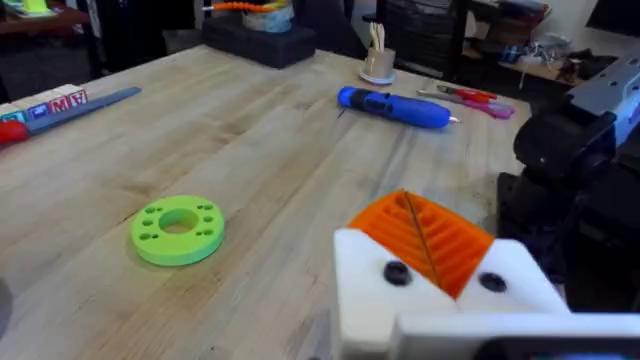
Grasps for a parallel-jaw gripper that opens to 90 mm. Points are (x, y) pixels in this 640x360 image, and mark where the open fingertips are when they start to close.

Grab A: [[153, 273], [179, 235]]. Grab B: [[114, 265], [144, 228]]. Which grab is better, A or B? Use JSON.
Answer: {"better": "A", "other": "finger_hits_object"}

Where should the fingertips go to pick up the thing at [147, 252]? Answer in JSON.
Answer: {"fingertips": [[177, 228], [199, 279]]}

